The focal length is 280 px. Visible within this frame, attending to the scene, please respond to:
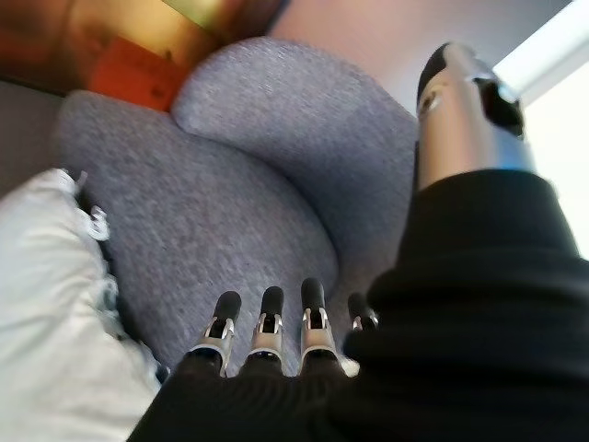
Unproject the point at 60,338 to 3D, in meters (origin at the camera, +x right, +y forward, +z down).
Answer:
(-0.280, 0.340, 0.136)

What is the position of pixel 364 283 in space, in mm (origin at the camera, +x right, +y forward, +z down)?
(155, 613, 125)

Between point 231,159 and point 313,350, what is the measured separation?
2.177 feet

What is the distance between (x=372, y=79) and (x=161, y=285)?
78.1cm

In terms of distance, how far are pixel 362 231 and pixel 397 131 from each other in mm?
320

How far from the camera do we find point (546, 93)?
3.659 feet

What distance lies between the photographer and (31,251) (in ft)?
1.212

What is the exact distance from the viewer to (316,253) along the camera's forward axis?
74.4 cm

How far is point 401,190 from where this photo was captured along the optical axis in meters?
0.804

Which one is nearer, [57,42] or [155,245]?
[155,245]

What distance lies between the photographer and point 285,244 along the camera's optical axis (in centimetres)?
65.3

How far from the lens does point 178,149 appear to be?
584 millimetres

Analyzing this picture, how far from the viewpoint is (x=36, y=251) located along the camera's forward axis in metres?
0.372

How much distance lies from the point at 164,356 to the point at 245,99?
22.39 inches

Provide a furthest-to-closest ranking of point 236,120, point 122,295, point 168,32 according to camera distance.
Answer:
1. point 168,32
2. point 236,120
3. point 122,295

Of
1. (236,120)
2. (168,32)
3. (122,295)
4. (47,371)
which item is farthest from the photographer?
(168,32)

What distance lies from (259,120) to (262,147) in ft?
0.294

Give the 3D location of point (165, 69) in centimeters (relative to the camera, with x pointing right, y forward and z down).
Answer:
(-50.6, 112.0, -61.5)

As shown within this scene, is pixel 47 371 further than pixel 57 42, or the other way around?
pixel 57 42

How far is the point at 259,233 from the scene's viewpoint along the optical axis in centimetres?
60.6

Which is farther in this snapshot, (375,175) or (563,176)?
(563,176)

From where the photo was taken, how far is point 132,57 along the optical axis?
1.029 metres

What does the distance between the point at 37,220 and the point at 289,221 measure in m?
0.487
